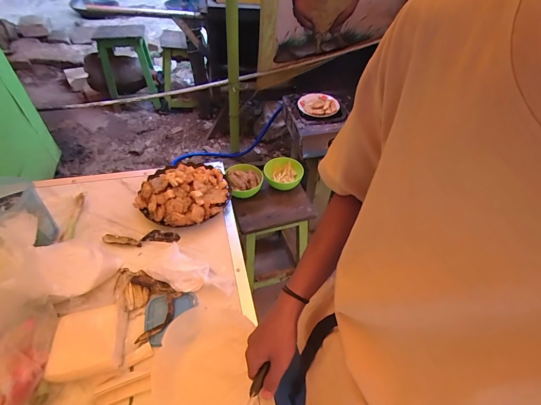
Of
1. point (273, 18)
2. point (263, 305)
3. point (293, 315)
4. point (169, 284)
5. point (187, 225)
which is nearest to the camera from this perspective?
point (293, 315)

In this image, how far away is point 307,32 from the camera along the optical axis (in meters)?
1.486

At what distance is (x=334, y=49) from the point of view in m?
1.551

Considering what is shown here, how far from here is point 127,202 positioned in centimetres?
78.3

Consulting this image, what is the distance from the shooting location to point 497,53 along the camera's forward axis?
176 mm

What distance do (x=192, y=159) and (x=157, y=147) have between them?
0.234 metres

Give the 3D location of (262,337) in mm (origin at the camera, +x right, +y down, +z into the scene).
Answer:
(-11, 186, 426)

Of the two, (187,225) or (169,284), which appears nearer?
(169,284)

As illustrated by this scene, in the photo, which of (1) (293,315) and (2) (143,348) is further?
(2) (143,348)

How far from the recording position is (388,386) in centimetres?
29.6

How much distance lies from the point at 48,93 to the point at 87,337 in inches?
76.13

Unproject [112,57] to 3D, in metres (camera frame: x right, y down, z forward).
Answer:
(-0.938, -0.862, 1.839)

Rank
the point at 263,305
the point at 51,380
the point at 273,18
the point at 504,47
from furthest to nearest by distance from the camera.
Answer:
the point at 273,18
the point at 263,305
the point at 51,380
the point at 504,47

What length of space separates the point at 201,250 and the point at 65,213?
1.150 ft

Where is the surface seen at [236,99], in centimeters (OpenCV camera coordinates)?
(-17.7, -53.3, 160.2)

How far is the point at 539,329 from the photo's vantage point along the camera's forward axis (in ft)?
0.590

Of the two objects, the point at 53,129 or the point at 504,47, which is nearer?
the point at 504,47

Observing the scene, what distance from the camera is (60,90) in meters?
2.027

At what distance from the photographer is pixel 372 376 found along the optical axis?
311 mm

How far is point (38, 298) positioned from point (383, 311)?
540 mm

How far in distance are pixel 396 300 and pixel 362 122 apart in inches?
6.96

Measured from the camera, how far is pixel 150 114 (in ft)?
6.842

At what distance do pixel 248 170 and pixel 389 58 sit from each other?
0.942m
